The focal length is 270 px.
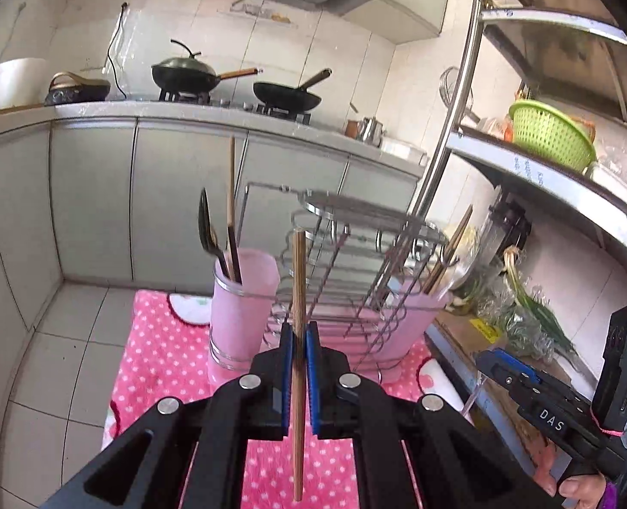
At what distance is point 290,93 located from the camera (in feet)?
3.093

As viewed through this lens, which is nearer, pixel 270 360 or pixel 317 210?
pixel 270 360

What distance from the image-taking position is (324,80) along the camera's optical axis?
51.03 inches

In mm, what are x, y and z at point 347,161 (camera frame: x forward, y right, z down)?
(1000, 137, -365)

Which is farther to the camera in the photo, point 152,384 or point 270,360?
point 152,384

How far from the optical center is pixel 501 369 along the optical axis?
16.0cm

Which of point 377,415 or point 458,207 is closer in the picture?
point 377,415

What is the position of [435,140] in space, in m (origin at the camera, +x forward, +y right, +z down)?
(1.053, 0.568, -0.528)

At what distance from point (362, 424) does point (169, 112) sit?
94.2 cm

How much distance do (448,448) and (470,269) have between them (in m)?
0.602

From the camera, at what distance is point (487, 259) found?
2.075 feet

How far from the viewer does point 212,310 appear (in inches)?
9.85

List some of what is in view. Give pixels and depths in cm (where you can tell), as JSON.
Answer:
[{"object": "wire rack", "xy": [358, 265]}, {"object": "metal shelf post", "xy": [441, 147], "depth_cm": 55.3}, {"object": "green basket", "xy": [552, 136]}, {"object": "pink dotted cloth", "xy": [165, 351], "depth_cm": 29.5}, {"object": "wooden chopstick", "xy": [299, 282]}]

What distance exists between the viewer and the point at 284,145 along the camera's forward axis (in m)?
0.892

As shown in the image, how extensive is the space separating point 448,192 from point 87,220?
4.799 feet

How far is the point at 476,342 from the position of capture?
482 millimetres

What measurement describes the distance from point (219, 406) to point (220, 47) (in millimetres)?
1557

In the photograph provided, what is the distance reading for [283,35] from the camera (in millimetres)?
1085
